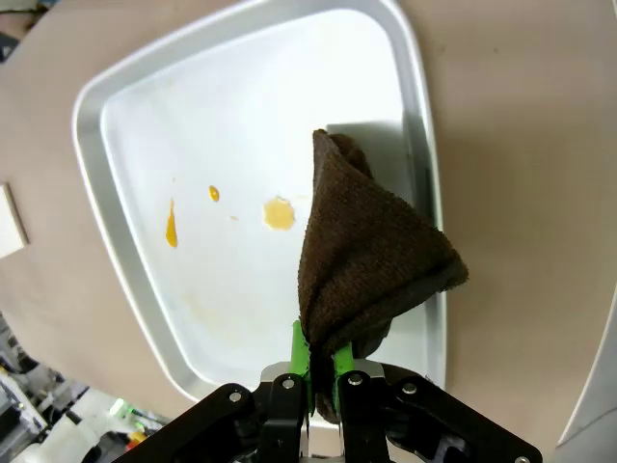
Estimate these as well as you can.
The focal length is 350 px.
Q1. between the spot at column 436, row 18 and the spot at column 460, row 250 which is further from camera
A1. spot at column 460, row 250

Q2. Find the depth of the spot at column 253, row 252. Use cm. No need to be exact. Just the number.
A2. 28

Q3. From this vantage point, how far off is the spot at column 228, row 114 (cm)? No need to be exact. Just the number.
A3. 24

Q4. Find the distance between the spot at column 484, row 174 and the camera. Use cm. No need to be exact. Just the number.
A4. 20

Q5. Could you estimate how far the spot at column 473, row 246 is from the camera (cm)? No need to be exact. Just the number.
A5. 22

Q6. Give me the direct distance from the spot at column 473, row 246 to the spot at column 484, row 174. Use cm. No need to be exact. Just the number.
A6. 5

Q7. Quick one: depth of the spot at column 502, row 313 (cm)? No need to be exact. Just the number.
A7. 23

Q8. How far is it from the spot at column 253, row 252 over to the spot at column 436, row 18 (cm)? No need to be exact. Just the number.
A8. 22

